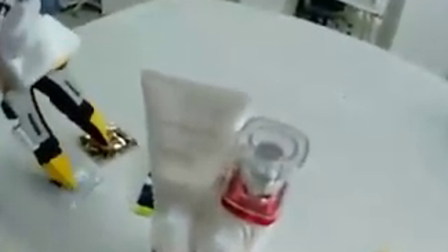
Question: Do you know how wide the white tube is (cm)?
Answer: 5 cm

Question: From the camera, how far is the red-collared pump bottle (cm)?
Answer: 17 cm

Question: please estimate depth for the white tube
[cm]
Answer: 18 cm

